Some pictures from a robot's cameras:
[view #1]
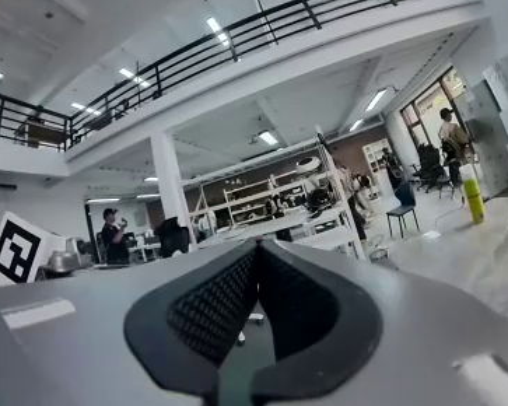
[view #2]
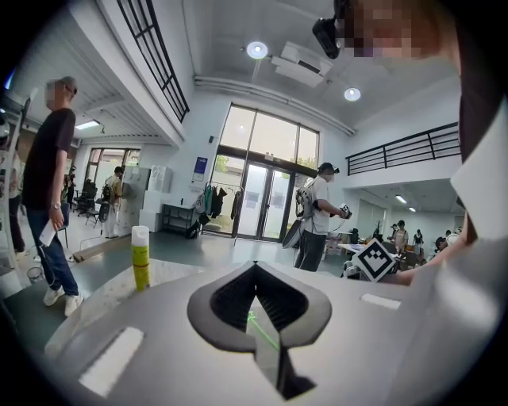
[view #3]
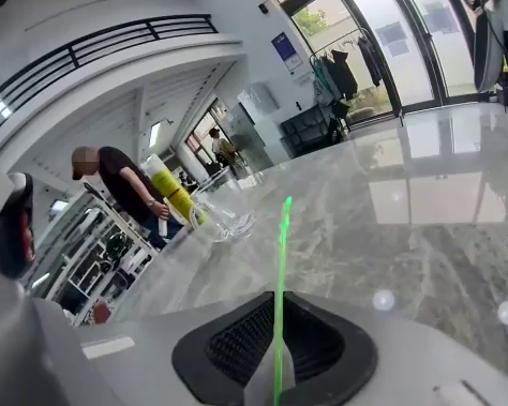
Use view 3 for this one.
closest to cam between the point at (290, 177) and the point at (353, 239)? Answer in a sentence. Checking the point at (290, 177) against the point at (353, 239), the one with less depth is the point at (353, 239).
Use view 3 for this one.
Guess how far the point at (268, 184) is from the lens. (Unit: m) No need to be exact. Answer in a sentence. In camera coordinates, the point at (268, 184) has a depth of 0.4 m.
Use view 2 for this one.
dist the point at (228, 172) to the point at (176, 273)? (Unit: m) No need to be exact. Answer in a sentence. A straight line from the point at (228, 172) to the point at (176, 273) would be 3.2 m long.
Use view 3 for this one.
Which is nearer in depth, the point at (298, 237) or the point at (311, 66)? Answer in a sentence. Looking at the point at (298, 237) and the point at (311, 66), what sits nearer the lens is the point at (298, 237).
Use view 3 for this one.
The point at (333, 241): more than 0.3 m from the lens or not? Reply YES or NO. NO
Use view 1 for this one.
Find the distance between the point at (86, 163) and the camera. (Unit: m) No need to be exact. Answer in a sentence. The distance from the camera to the point at (86, 163) is 3.2 m.
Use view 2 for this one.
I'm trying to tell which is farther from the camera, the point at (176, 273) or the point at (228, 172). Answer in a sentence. From the camera's viewpoint, the farther of the point at (176, 273) and the point at (228, 172) is the point at (228, 172).
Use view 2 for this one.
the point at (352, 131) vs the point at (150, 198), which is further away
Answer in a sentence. Comparing the point at (352, 131) with the point at (150, 198), the object at greater depth is the point at (352, 131).
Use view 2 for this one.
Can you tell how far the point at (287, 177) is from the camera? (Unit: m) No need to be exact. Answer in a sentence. From where the picture was taken, the point at (287, 177) is about 3.8 m away.
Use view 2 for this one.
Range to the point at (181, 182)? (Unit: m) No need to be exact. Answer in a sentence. The range from the camera to the point at (181, 182) is 2.9 m.
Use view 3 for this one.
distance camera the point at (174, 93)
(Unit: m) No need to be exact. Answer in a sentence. Judging by eye, the point at (174, 93) is 3.0 m from the camera.
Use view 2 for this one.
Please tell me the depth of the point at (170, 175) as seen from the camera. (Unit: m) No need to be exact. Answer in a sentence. Measured from the camera, the point at (170, 175) is 2.8 m away.
